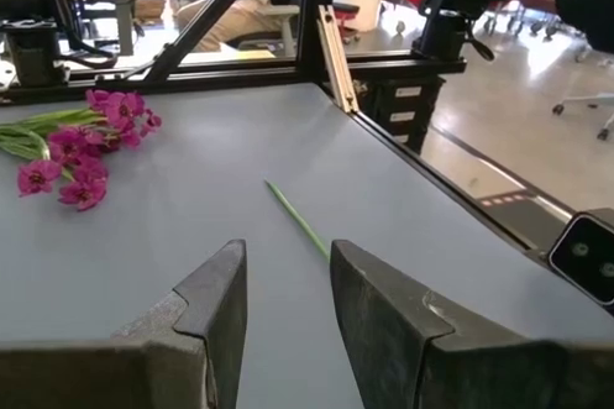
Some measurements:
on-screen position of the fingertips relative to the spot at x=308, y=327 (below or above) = above
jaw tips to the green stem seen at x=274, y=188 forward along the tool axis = 0.232 m
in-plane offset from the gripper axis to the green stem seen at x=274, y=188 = right by 0.009 m and down by 0.062 m
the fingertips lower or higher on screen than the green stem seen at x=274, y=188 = lower
